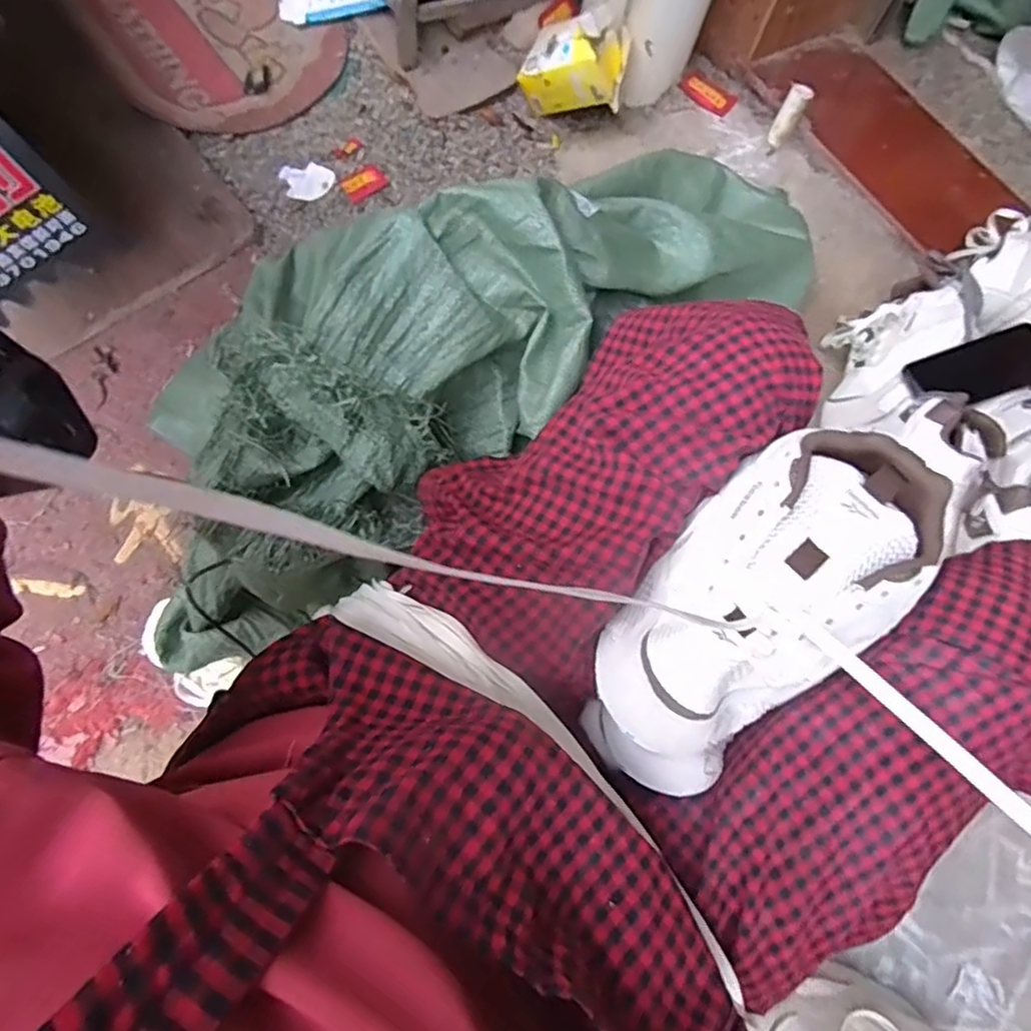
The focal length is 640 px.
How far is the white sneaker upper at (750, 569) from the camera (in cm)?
37.1
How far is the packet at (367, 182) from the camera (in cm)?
100.7
